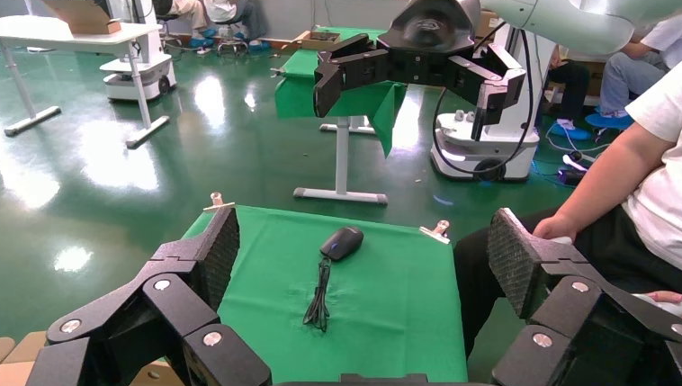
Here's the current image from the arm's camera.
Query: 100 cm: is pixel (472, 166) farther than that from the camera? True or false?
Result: true
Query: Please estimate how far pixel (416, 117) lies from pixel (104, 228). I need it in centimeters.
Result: ~229.4 cm
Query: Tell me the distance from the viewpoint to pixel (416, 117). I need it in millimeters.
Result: ~3151 mm
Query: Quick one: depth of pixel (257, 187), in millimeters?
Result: ~2303 mm
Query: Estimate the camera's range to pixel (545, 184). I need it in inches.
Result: ~93.8 in
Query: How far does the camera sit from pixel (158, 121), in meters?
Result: ~2.933 m
